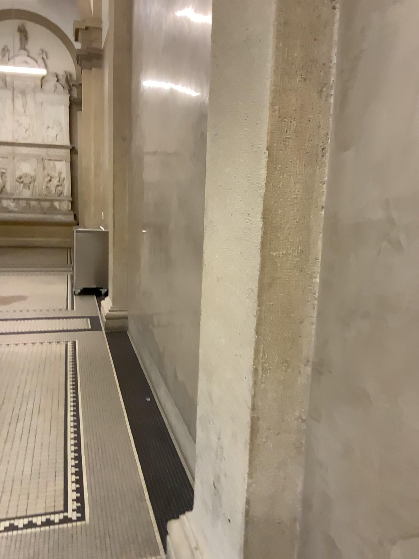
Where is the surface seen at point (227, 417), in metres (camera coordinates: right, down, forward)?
(0.05, 0.44, 1.46)

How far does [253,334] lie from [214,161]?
24.1 inches

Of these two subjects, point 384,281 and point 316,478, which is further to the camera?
point 316,478

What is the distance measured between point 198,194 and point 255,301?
1.25 metres

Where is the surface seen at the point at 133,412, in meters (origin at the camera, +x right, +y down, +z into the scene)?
(-0.55, 0.96, 3.31)

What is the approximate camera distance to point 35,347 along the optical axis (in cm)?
459

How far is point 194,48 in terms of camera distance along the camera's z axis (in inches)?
93.1

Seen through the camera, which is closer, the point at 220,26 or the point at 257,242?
the point at 257,242

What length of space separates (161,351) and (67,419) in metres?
0.79

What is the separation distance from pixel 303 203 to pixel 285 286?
0.22 m

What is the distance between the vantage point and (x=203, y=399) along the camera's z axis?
1696mm

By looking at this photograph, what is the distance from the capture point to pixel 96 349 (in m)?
4.65

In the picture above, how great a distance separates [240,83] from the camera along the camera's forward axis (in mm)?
1322

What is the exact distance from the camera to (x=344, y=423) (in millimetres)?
1138

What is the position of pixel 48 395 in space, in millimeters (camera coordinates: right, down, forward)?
(-1236, 893, 3543)

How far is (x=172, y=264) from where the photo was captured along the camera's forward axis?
9.79 feet

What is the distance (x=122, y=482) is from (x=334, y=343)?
1.79 m

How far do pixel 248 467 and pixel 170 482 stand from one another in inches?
53.4

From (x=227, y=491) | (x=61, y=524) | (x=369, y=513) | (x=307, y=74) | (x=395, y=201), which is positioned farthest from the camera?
(x=61, y=524)

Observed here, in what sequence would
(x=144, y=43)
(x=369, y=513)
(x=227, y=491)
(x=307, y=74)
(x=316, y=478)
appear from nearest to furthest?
(x=369, y=513)
(x=307, y=74)
(x=316, y=478)
(x=227, y=491)
(x=144, y=43)

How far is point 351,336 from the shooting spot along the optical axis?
3.67 feet

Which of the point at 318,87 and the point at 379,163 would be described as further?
the point at 318,87

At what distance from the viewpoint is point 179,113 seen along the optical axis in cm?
278
